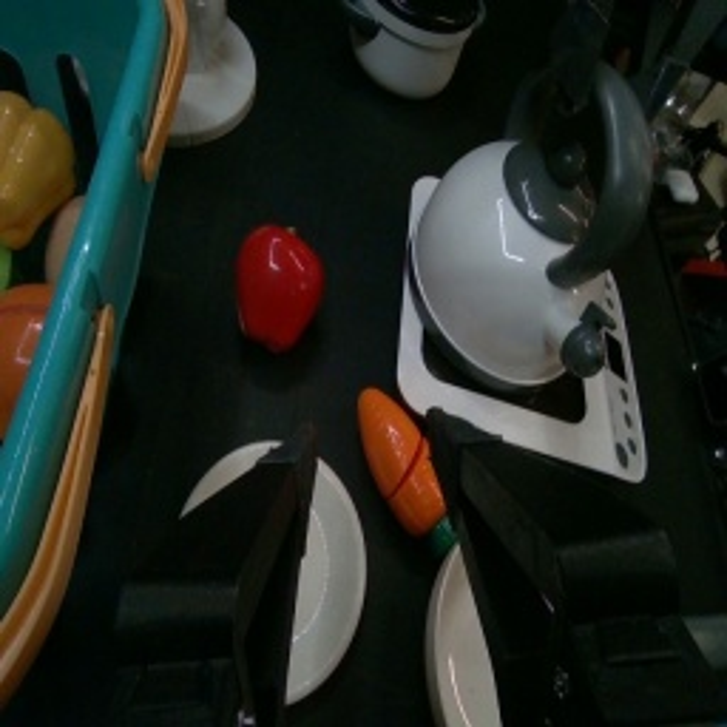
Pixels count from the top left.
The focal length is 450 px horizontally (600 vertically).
i need the depth for the surface at (393, 677) 8.9 inches from the camera.
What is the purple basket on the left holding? The basket is teal, not purple; it holds play food.
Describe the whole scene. A black gripper reaches over a dark tabletop set with toy kitchen items. A teal basket of play food is on the left, and a white and grey kettle sits on a toy burner on the right. Between and below them are a shiny red toy fruit or vegetable, an orange toy carrot and two pale dishes.
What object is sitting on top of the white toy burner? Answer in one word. Kettle
How much further away from here is the stove at pixel (540, 413) than the toy carrot at pixel (404, 464)? 1.5 inches more distance.
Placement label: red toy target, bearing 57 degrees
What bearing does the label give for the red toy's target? The label gives a bearing of 57 degrees.
Which one is deeper in the image, the surface at (41, 623) or the surface at (259, 265)? The surface at (259, 265) is further.
